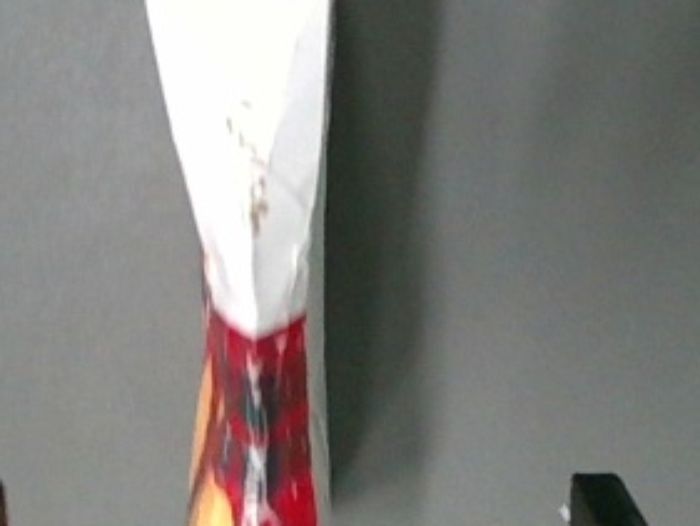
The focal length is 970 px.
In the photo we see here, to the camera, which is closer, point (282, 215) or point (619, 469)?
point (282, 215)

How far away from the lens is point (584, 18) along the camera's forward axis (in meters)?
0.295

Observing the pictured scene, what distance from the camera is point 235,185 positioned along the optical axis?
201 millimetres

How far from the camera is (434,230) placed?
0.321 metres

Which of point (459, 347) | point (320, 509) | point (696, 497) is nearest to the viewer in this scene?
point (320, 509)

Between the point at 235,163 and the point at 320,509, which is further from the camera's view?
the point at 320,509

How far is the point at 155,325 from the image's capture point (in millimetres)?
333

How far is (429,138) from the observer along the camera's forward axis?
30.9 centimetres

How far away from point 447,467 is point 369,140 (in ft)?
0.407

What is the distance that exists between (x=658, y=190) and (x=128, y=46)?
17.7cm

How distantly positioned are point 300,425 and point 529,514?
166mm

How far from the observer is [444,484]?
35.7 cm

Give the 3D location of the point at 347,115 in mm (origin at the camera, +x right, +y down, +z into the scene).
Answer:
(-1, -47, 307)

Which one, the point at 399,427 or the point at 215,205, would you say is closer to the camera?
the point at 215,205

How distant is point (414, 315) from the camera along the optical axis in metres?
0.332

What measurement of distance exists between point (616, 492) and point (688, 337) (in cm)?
21.2

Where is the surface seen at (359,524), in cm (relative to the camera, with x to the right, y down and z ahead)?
(0.4, 9.5, 36.3)

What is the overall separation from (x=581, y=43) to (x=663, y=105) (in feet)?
0.113

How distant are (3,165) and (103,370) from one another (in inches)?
3.08

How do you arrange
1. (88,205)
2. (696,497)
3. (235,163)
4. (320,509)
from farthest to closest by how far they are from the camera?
(696,497)
(88,205)
(320,509)
(235,163)

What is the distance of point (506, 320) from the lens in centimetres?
33.3

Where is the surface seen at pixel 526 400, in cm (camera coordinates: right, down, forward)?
(6.2, 4.7, 34.5)

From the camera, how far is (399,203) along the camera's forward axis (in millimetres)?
317
